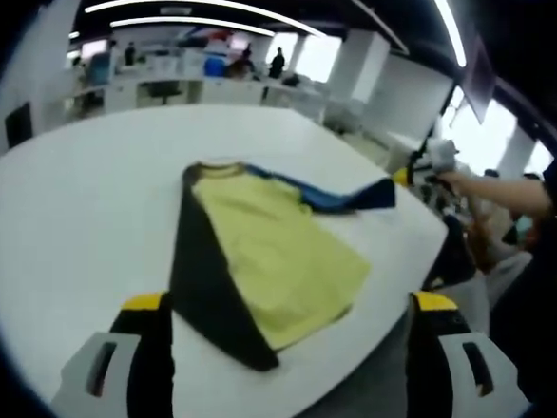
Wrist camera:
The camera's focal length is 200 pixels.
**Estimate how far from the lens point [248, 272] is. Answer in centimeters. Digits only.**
30.0

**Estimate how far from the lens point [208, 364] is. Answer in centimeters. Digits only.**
18.7

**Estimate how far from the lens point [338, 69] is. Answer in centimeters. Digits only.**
363.5

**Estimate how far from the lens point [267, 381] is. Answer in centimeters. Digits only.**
18.7

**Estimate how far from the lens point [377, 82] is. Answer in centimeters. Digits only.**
408.6

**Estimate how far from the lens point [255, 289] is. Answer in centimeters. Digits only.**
27.5

